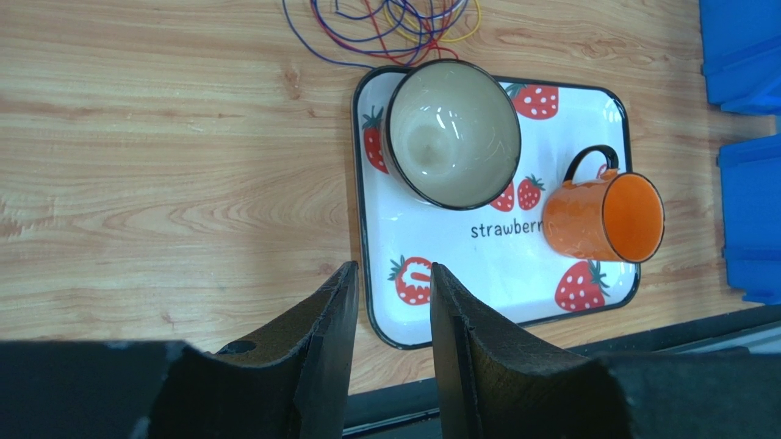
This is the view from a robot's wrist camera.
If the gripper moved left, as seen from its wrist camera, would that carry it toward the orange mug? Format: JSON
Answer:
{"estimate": "no"}
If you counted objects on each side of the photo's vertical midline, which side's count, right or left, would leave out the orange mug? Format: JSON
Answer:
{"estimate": "left"}
